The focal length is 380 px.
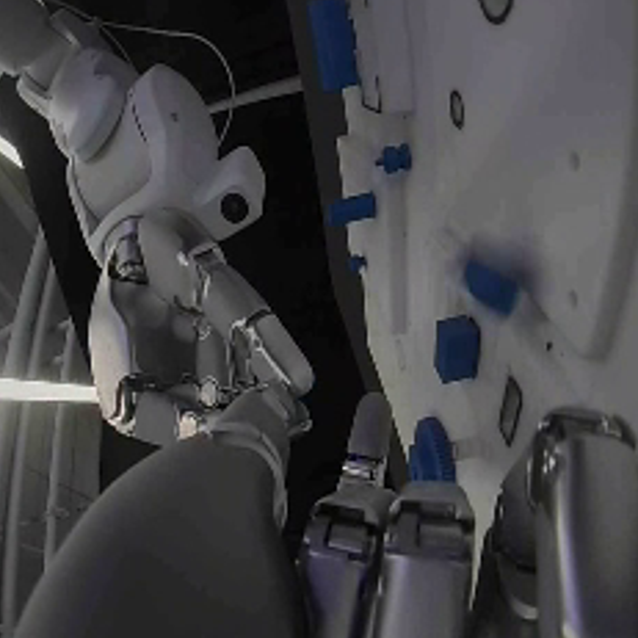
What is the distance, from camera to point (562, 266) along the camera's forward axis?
101 mm

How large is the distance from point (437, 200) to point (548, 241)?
0.106 m

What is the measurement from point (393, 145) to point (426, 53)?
8.4cm

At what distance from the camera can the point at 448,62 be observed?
0.144m

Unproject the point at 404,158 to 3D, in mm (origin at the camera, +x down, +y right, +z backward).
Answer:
(-82, 55, -236)

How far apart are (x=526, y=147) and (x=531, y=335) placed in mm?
54

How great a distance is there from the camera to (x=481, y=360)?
164 millimetres

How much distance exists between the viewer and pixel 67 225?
131.6cm

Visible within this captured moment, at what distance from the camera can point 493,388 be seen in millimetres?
155

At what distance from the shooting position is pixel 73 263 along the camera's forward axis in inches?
53.65

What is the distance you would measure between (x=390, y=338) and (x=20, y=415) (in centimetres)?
260.4

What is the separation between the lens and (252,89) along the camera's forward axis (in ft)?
4.237

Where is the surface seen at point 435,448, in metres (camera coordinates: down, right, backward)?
(0.064, 0.077, -0.233)

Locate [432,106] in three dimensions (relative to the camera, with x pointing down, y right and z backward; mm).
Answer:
(-89, 59, -188)

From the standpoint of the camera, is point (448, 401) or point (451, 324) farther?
point (448, 401)

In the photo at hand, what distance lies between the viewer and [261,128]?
134.9 centimetres

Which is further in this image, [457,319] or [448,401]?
[448,401]

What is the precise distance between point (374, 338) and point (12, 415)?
99.02 inches

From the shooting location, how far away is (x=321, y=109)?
55.2cm
